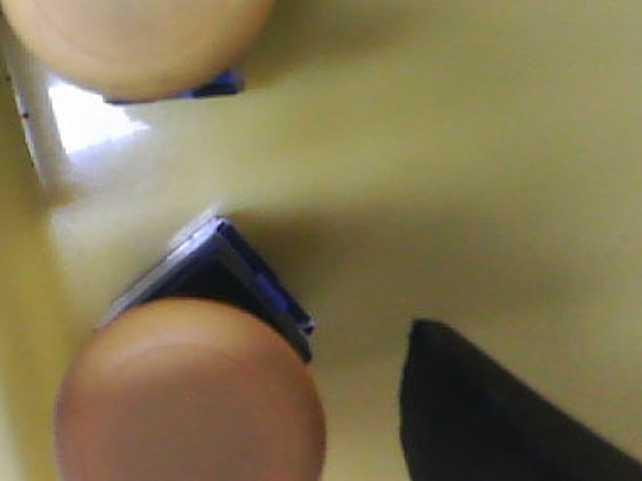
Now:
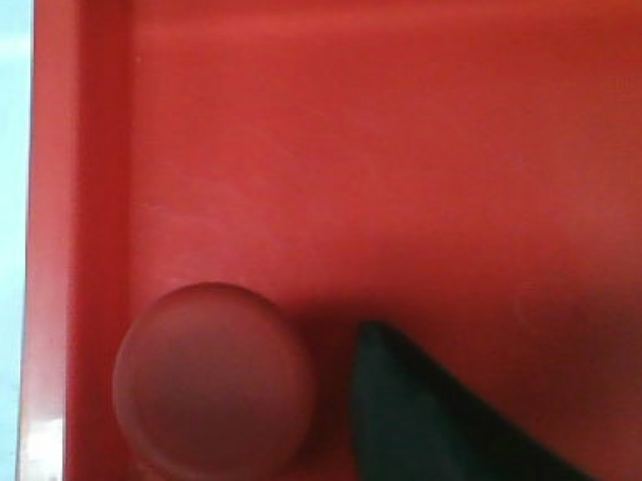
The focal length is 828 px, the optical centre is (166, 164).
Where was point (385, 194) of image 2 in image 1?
out of view
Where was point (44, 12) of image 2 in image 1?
out of view
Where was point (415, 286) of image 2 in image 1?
out of view
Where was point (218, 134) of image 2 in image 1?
out of view
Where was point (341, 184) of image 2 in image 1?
out of view
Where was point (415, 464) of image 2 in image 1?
on the gripper
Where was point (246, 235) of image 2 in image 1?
out of view
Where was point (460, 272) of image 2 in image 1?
out of view
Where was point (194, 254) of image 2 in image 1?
out of view
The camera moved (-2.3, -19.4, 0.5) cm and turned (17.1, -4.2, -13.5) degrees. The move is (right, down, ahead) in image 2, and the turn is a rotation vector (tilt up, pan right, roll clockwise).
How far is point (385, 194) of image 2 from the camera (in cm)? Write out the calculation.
Match in image 1: out of view, so can't triangulate
Depth by eye ~ 23.7 cm
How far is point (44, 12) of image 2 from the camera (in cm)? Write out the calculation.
Match in image 1: out of view, so can't triangulate
Depth by eye ~ 22.7 cm
